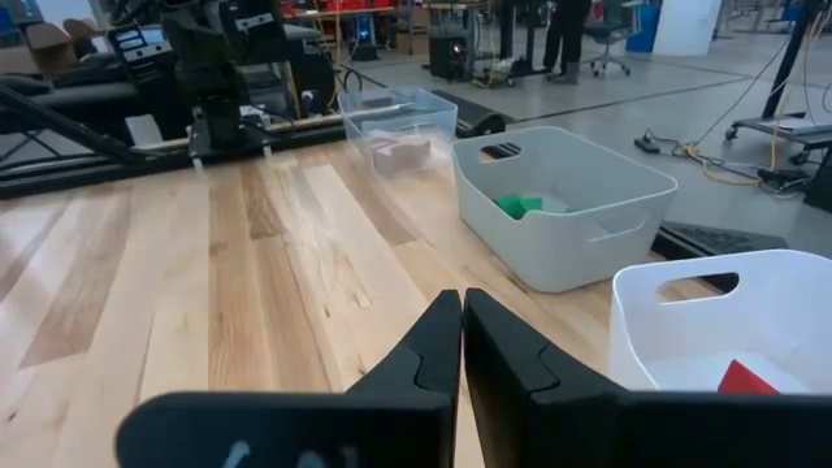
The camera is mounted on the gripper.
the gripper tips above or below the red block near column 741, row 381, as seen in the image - above
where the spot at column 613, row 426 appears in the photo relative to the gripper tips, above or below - below
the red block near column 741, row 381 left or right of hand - right
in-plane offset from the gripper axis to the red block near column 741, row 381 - right 6.7 in, down 4.1 in
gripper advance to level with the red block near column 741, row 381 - 3.7 in
